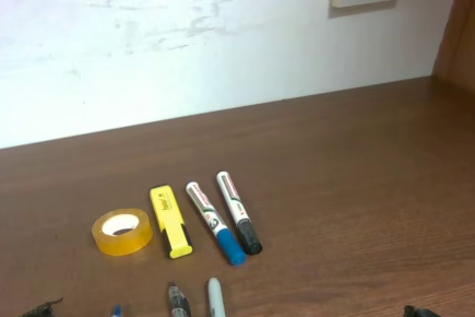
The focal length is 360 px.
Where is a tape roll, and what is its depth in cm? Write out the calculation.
Location: (122, 219)
Endpoints: (94, 239), (150, 225)
Size in the image = sqrt((150 - 94)**2 + (239 - 225)**2) = 58 px
Real size ~ 5.7 cm
Distance = focal length * real size / size in the image = 360 * 5.7 / 58 = 35.4 cm
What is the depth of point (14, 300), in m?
0.313
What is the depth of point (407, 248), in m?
0.327
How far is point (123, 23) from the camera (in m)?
0.508
